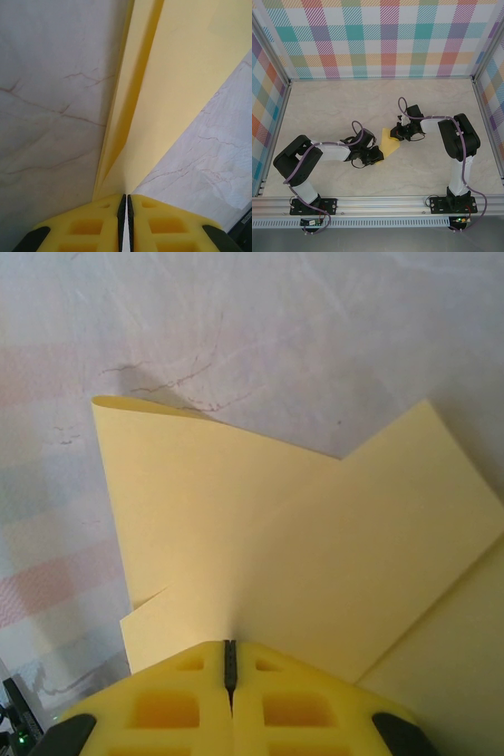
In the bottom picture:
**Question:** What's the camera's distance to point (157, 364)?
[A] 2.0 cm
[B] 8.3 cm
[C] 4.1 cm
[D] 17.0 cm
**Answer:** [B]

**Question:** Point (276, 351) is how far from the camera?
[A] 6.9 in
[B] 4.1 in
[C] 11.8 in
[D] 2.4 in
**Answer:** [D]

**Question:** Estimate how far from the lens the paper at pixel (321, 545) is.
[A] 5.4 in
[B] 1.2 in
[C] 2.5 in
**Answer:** [C]

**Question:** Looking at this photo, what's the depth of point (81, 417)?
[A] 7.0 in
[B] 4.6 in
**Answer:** [B]

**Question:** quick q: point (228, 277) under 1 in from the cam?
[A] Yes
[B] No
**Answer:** [B]

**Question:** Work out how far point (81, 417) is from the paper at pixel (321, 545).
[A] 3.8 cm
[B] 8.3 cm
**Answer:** [B]

